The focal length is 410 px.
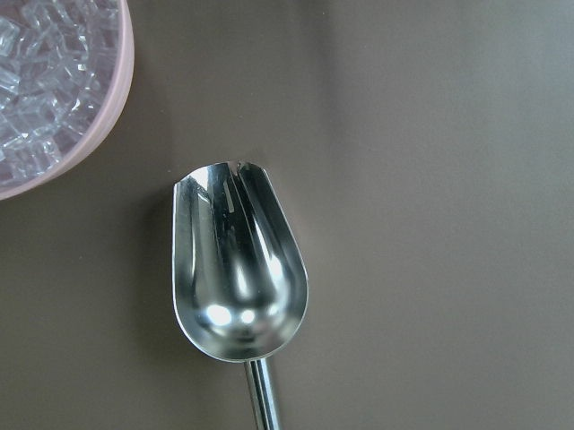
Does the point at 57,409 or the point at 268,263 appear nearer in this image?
the point at 268,263

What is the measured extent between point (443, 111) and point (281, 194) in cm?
14.9

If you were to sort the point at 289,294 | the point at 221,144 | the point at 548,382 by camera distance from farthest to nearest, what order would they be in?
the point at 548,382 > the point at 221,144 > the point at 289,294

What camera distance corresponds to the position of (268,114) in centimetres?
33.3

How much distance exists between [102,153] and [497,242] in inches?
13.04

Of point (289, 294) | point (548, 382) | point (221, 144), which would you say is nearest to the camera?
point (289, 294)

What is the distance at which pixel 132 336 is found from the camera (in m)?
0.34

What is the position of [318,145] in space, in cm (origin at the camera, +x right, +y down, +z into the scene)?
(2.5, -5.5, 33.6)

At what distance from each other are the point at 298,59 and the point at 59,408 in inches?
13.64

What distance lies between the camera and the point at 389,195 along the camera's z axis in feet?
1.12

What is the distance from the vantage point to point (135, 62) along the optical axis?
1.069ft

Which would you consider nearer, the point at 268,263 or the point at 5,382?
the point at 268,263

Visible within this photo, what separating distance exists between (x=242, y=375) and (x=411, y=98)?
267 millimetres

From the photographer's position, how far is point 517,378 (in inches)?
14.06

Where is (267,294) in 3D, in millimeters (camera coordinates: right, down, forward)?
(-16, 62, 316)

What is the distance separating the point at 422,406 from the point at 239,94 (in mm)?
304

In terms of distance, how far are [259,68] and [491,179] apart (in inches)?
8.31

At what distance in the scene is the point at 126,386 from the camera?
0.34m

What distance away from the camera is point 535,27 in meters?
0.34

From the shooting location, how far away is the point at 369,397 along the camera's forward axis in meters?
0.35

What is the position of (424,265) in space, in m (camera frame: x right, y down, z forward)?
(0.114, 0.044, 0.347)

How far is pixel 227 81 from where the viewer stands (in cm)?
33.0
